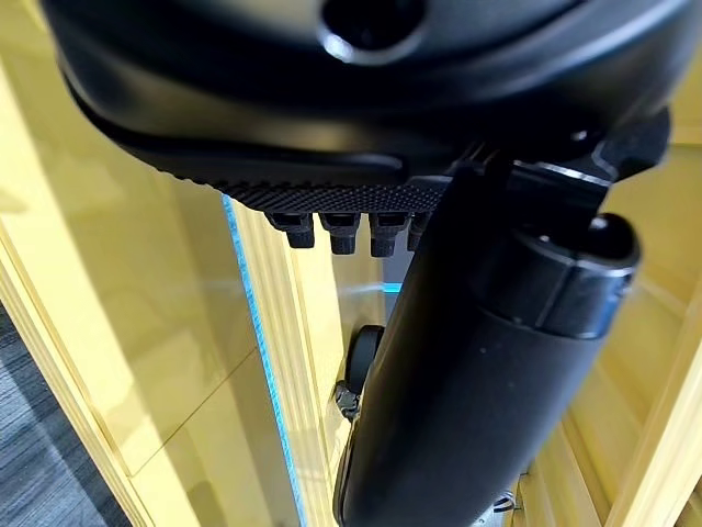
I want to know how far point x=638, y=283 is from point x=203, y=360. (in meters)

0.784m or so.

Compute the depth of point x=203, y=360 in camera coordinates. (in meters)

Its depth is about 0.740m.

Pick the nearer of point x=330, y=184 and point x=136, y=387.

Should be point x=330, y=184.

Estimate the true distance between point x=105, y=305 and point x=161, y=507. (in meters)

I get 0.436m.

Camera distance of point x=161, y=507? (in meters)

0.671m from the camera.

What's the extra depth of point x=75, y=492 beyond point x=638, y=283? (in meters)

0.297m.

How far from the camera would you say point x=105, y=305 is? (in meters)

I'd say 0.548m.

